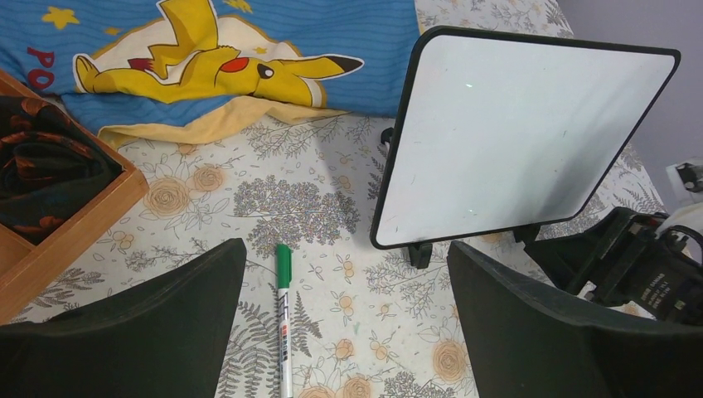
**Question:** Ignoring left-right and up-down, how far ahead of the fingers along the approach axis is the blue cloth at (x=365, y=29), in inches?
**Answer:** approximately 14.8 inches

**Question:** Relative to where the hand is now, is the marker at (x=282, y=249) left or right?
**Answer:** left

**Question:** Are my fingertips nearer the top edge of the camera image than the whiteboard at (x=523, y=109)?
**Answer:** no

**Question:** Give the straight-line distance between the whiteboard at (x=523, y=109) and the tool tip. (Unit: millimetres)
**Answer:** approximately 245 millimetres

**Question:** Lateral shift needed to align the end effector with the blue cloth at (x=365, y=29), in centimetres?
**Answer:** right: 1.7 centimetres

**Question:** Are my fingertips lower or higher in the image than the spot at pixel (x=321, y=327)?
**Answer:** higher

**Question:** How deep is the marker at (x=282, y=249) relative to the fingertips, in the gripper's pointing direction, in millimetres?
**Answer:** approximately 105 millimetres

